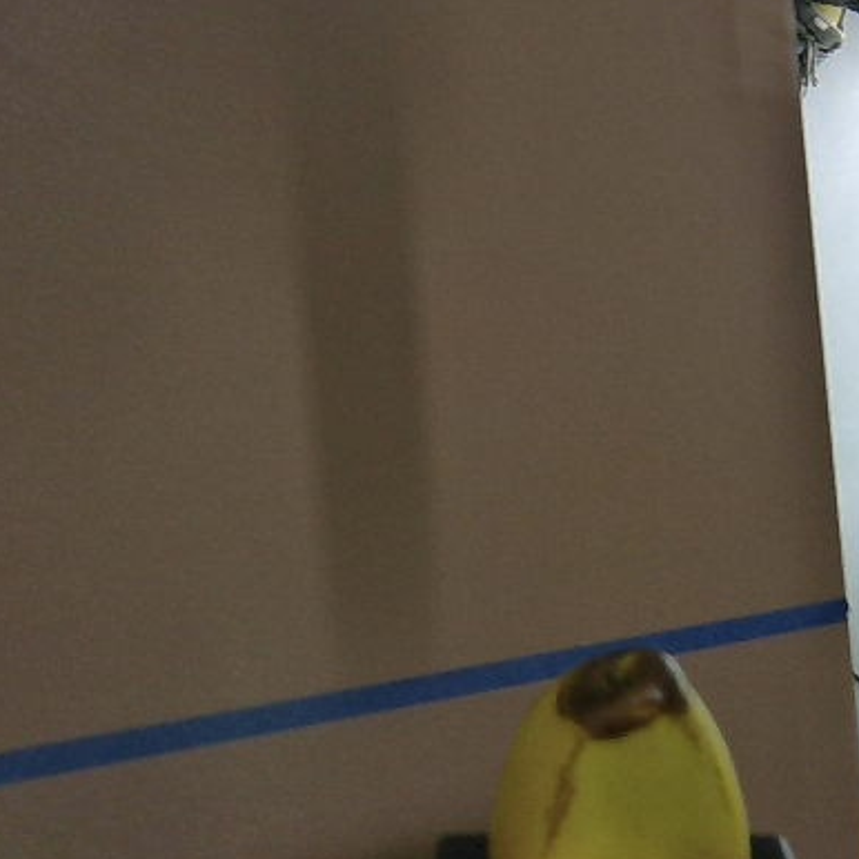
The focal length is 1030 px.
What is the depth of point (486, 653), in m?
0.380
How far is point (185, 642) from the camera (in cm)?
33.8
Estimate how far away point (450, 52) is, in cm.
38.7
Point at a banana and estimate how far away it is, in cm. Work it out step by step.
Location: (617, 779)
Endpoints: (508, 759), (731, 759)
Span in the image = 731 - 508 = 223 px
Real span ~ 2.8 cm
Distance = focal length * real span / span in the image = 1030 * 2.8 / 223 = 12.9 cm
